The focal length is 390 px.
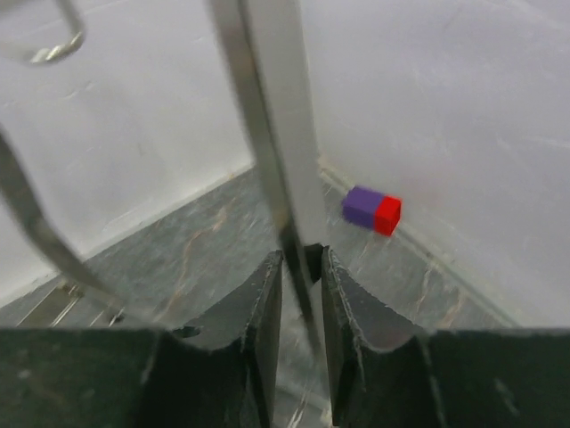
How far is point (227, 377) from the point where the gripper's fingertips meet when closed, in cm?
10.0

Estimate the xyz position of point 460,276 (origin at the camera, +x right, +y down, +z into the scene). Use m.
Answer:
(0.178, 0.064, 0.379)

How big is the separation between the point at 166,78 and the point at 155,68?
0.017 meters

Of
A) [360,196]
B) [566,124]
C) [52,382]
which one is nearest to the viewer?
[52,382]

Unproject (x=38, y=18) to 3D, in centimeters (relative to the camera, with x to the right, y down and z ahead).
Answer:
(-21.7, -17.3, 35.1)

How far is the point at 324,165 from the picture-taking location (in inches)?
22.67

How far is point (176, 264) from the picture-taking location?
0.450m

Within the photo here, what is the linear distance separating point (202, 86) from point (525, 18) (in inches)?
13.61

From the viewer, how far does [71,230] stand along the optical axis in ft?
1.569

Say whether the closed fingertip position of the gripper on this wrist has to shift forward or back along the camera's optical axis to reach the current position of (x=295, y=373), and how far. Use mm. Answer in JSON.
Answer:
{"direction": "forward", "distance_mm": 194}

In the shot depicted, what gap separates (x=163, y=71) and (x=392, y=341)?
438 mm

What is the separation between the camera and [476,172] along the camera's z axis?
338 millimetres

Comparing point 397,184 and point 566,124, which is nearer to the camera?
point 566,124

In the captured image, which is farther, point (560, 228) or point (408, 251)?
point (408, 251)

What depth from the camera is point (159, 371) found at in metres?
0.033

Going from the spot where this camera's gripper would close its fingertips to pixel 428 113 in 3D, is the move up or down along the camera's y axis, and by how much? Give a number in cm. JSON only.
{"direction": "up", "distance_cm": 11.1}

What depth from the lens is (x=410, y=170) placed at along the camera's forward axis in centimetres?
42.2

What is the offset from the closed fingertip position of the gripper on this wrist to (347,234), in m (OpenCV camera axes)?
(0.066, 0.007, 0.286)

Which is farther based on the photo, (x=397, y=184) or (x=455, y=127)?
(x=397, y=184)

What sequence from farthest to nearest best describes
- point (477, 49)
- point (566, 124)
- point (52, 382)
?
point (477, 49), point (566, 124), point (52, 382)

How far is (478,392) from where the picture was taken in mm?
30

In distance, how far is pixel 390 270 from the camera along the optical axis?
0.395 meters

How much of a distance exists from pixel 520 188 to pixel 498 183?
0.020 m

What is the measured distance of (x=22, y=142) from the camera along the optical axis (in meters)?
0.398

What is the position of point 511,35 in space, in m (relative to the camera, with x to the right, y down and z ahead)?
(0.149, -0.118, 0.244)

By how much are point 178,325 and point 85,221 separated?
0.624 ft

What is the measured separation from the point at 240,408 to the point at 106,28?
41.9 centimetres
